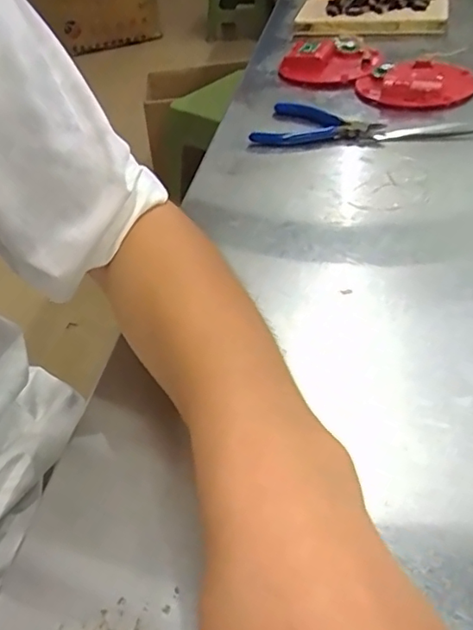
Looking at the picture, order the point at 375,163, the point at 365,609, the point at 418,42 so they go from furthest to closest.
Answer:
the point at 418,42 > the point at 375,163 > the point at 365,609

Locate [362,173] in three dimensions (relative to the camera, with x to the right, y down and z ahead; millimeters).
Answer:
(108, -125, 503)

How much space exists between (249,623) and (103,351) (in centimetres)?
128.7

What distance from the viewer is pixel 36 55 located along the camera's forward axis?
9.89 inches

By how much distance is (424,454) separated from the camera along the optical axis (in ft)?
0.965

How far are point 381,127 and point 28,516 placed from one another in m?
0.457

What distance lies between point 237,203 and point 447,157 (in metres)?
0.186

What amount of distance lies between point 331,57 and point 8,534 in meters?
0.601

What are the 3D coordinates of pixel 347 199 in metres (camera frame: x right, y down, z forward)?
(0.091, -0.097, 0.479)

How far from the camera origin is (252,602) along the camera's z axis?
144 mm

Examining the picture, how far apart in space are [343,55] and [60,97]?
1.666 ft

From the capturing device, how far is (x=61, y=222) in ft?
0.893

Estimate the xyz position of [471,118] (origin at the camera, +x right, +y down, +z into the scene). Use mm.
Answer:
(215, -182, 539)

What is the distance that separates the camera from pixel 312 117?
0.583 m

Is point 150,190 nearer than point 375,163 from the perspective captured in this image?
Yes

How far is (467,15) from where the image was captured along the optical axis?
30.89 inches

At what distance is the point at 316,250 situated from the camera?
0.486 metres

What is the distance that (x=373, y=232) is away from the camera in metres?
0.461

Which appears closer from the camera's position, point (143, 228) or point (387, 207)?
point (143, 228)

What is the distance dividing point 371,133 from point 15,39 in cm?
38.2

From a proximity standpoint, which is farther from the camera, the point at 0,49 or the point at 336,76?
the point at 336,76

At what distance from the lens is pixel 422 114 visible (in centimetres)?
57.0

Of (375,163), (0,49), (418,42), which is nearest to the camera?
(0,49)
